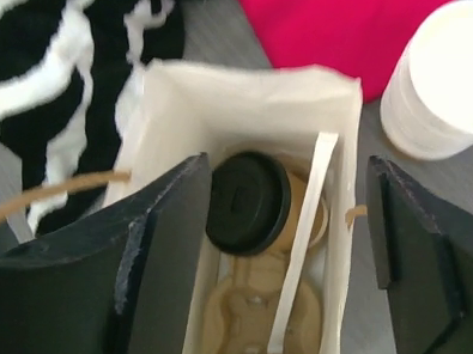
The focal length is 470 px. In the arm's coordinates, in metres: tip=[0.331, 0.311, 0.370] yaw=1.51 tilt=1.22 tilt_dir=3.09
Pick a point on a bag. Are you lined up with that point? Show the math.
Bag: pixel (190, 108)
Spot straight below the gripper: (300, 245)
Gap right in the image ≈ -0.063 m
Gap up in the image ≈ 0.064 m
Image right, in the arm's axes = (cos(yaw), sin(yaw)) = (cos(1.51), sin(1.51)) = (0.061, 0.998)
Image up, in the arm's axes = (-sin(yaw), cos(yaw)) = (-0.998, 0.061)
Move = gap right × image right + gap up × image up = -0.063 × (0.061, 0.998) + 0.064 × (-0.998, 0.061) = (-0.068, -0.059) m
Goal = tip + move = (0.331, 0.311) + (-0.068, -0.059) = (0.263, 0.252) m
Length of the move = √((-0.068)² + (-0.059)²) = 0.090 m
Lined up (within 0.02 m)? 0.090 ≥ 0.02, so no
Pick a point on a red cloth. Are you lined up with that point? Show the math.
Red cloth: pixel (339, 0)
Spot straight below the gripper: (300, 245)
Gap right in the image ≈ 0.044 m
Gap up in the image ≈ 0.267 m
Image right, in the arm's axes = (cos(yaw), sin(yaw)) = (cos(1.51), sin(1.51)) = (0.061, 0.998)
Image up, in the arm's axes = (-sin(yaw), cos(yaw)) = (-0.998, 0.061)
Move = gap right × image right + gap up × image up = 0.044 × (0.061, 0.998) + 0.267 × (-0.998, 0.061) = (-0.264, 0.060) m
Goal = tip + move = (0.331, 0.311) + (-0.264, 0.060) = (0.067, 0.371) m
Length of the move = √((-0.264)² + 0.060²) = 0.271 m
Lined up (within 0.02 m)? 0.271 ≥ 0.02, so no
